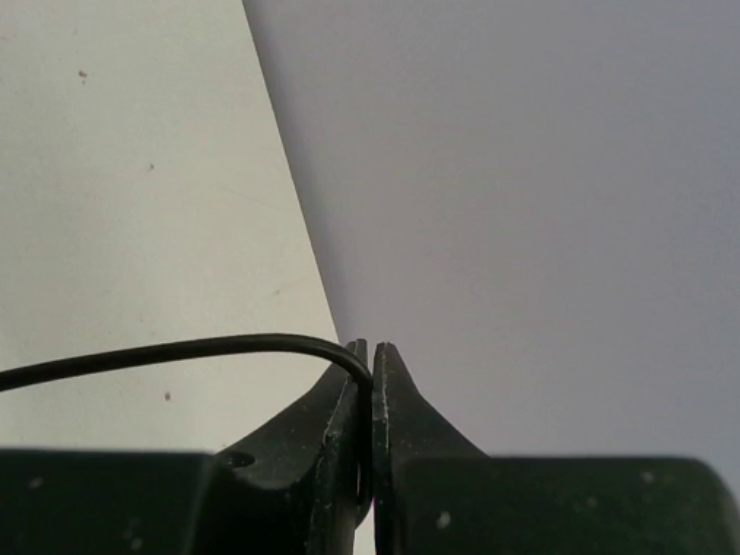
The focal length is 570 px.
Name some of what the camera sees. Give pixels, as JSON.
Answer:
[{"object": "thin black cord", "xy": [148, 358]}]

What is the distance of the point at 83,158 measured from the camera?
48.7cm

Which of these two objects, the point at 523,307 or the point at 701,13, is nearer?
the point at 701,13

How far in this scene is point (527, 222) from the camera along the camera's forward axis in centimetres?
50.5

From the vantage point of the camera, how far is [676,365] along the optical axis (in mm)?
447

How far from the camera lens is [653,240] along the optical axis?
44.1cm

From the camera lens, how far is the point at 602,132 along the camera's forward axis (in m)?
0.450

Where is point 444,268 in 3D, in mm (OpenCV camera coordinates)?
(74, -9, 569)

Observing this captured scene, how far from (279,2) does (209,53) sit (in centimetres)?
10.1

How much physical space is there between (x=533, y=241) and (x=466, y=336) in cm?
12.1

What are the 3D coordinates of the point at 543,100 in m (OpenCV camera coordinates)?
(0.145, -0.148, 0.475)

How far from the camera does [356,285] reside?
2.120ft

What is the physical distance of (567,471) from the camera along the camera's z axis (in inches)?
1.34

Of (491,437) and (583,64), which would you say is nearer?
(583,64)

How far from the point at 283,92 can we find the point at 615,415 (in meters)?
0.486

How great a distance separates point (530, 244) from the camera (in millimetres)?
507

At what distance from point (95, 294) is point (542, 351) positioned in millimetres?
388

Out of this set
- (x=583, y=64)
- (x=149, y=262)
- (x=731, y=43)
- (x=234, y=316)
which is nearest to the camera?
(x=731, y=43)
